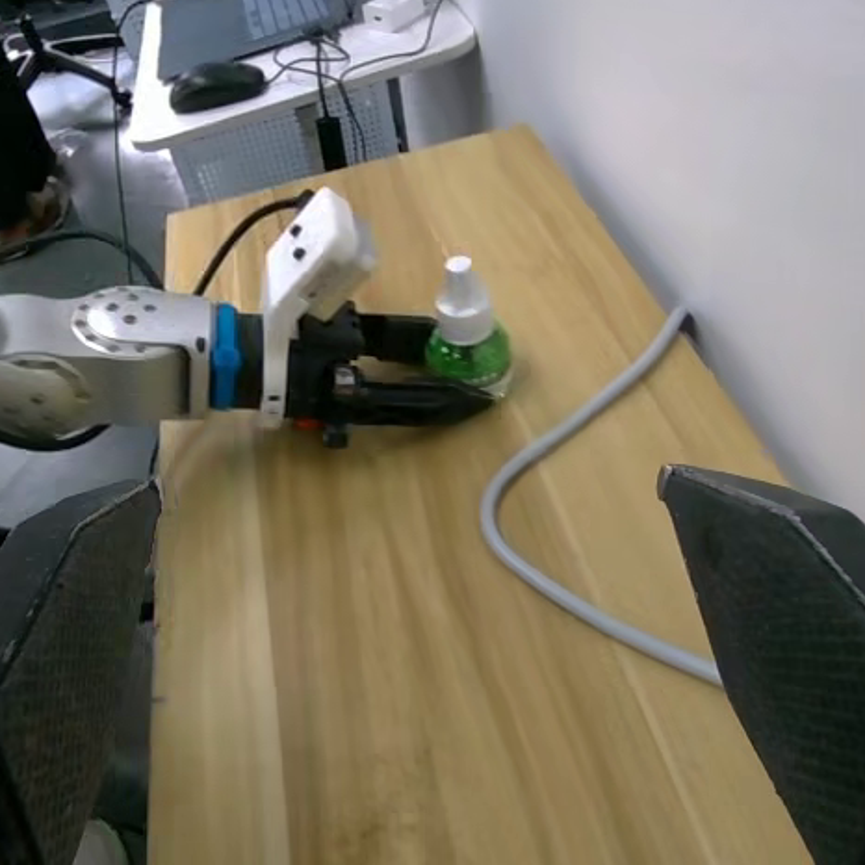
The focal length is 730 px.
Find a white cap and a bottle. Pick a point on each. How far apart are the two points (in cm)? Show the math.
White cap: pixel (461, 307), depth ≈ 37.6 cm
Bottle: pixel (470, 344), depth ≈ 38.9 cm
Difference in the image plane ≈ 1.9 cm
Depth difference = 38.9 − 37.6 = 1.3 cm
Distance = √(difference in the image plane² + depth difference²) = √(1.9² + 1.3²) = 2.3 cm
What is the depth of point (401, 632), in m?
0.33
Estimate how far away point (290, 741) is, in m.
0.31
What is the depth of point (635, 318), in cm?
43.2
